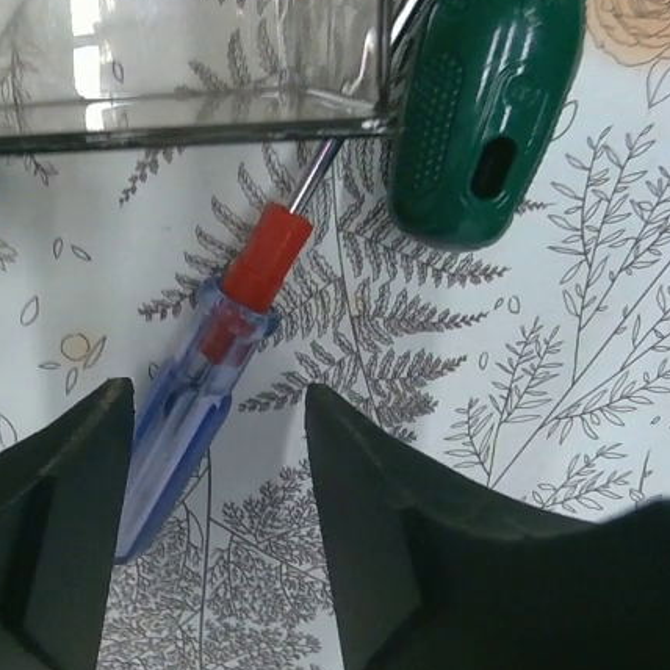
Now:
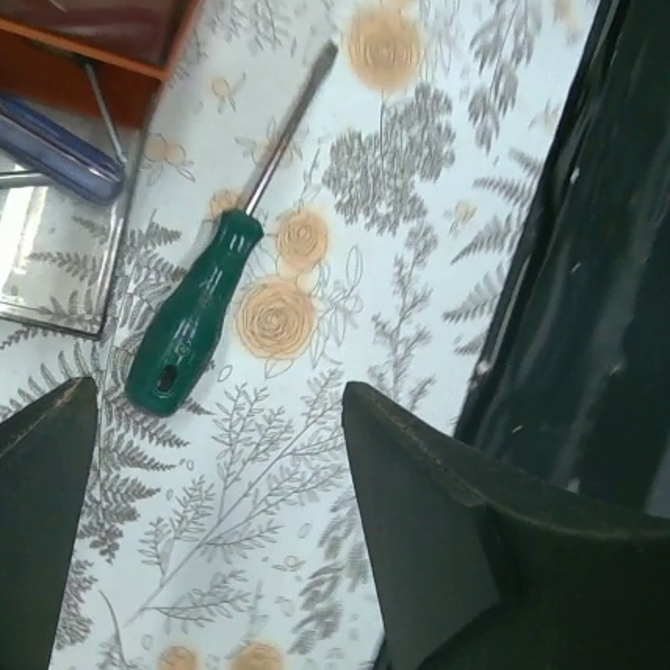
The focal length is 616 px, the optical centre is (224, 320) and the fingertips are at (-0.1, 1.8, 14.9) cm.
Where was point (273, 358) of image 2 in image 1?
[665, 58]
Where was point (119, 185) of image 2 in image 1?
out of view
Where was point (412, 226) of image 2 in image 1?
out of view
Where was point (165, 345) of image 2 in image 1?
[468, 97]
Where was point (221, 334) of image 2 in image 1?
[584, 34]
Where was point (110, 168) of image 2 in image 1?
out of view
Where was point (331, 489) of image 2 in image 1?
out of view
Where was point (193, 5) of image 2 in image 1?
out of view
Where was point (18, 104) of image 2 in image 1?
out of view
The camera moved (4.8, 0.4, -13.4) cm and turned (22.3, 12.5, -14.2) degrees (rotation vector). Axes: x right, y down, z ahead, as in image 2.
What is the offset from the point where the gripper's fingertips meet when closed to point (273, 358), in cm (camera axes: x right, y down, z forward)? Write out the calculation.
Same point in image 1: (665, 58)
Lens distortion: small
Corrected for the turn = (665, 58) rotated by (-22.3, -12.5, 14.2) degrees = (486, 405)
Shift in x = 486 − 273 = 213 px
Pixels from centre = 486 − 224 = 262 px
Depth = (focal length × move right − pixels from centre × move ahead) ÷ shift = (616 × 4.8 − 262 × (-13.4)) ÷ 213 = (2956.8 − (-3510.8)) ÷ 213 = 6467.6 ÷ 213 = 30.4 cm
Right of the camera = (x − centre x) × depth ÷ focal length = (273 − 224) × 30.4 ÷ 616 = 2.4 cm
Down from the camera = (y − centre y) × depth ÷ focal length = (358 − 320) × 30.4 ÷ 616 = 1.9 cm
From the fingertips = (right, down, depth) − fingertips = (2.4, 1.9, 30.4) − (-0.1, 1.8, 14.9) = (2.5, 0.1, 15.5) cm
Would closing now pinch that exact spot? no
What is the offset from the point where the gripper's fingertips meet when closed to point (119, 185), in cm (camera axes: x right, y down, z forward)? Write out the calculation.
Same point in image 1: out of view, so can't triangulate
Depth by eye ≈ 25.3 cm
Right of the camera = (x − centre x) × depth ÷ focal length = (119 − 224) × 25.3 ÷ 616 = -4.3 cm
Down from the camera = (y − centre y) × depth ÷ focal length = (185 − 320) × 25.3 ÷ 616 = -5.5 cm
From the fingertips = (right, down, depth) − fingertips = (-4.3, -5.5, 25.3) − (-0.1, 1.8, 14.9) = (-4.2, -7.3, 10.4) cm
Would closing now pinch that exact spot? no
